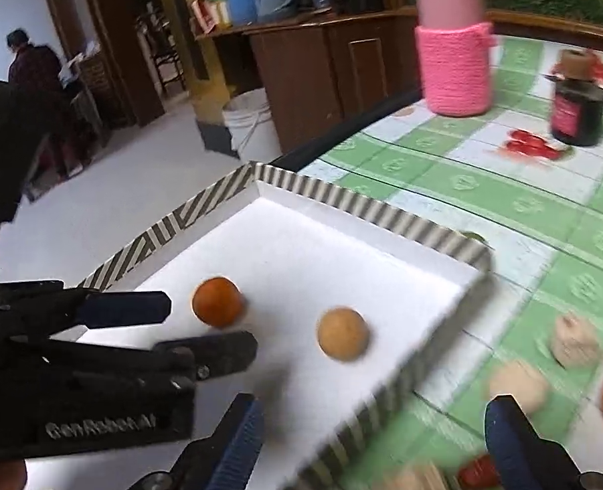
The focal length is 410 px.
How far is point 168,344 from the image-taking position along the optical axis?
0.144m

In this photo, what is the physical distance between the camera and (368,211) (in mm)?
262

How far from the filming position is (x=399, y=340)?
0.211 m

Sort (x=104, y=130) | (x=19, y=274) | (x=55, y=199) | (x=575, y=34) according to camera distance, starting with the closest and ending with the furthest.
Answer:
(x=575, y=34), (x=19, y=274), (x=55, y=199), (x=104, y=130)

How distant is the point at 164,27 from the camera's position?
12.574 ft

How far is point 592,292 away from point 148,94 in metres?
3.898

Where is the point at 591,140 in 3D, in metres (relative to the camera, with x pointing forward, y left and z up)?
(0.315, -0.270, 0.110)

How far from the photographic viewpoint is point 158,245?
31.1 centimetres

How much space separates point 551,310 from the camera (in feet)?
0.654

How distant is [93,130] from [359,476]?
401.6cm

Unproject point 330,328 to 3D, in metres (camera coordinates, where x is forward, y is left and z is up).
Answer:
(0.203, -0.014, -0.042)

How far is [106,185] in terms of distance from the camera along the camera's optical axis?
8.548ft

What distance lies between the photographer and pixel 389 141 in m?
0.394

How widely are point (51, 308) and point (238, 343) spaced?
0.304 feet

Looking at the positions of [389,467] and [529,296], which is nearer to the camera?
[389,467]

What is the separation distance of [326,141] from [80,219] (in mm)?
2370

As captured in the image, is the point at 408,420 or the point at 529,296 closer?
the point at 408,420

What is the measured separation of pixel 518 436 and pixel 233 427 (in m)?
0.071

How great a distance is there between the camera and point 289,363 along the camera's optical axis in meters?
0.219

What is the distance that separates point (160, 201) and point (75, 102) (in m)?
1.942

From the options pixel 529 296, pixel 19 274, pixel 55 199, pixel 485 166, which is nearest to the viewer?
pixel 529 296

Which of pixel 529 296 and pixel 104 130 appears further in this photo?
pixel 104 130

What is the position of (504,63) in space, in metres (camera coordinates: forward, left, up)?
(0.475, -0.263, 0.258)
